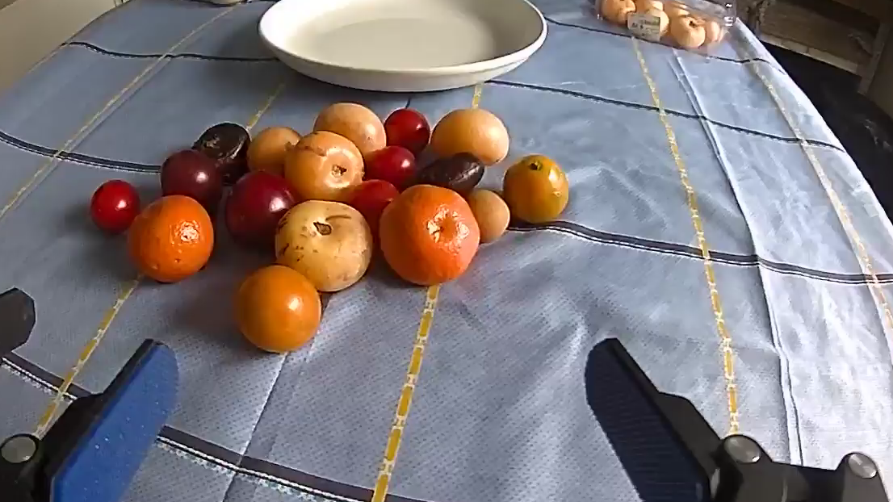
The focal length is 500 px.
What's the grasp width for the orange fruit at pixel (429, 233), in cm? Roughly 4.7 cm
